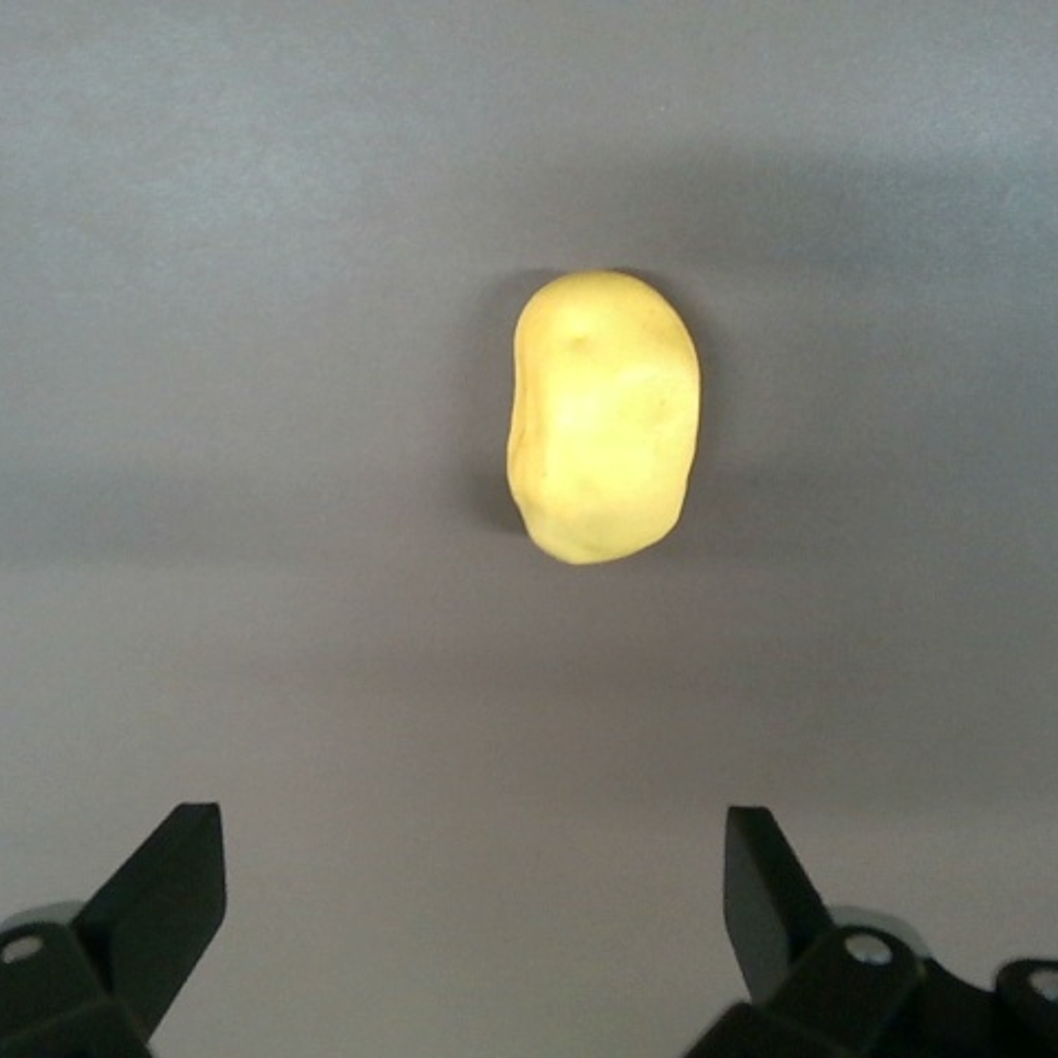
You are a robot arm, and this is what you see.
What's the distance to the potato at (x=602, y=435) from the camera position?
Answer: around 24.7 centimetres
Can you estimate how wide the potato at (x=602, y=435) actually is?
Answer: around 5.6 centimetres
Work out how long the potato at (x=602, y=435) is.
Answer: around 8.7 centimetres
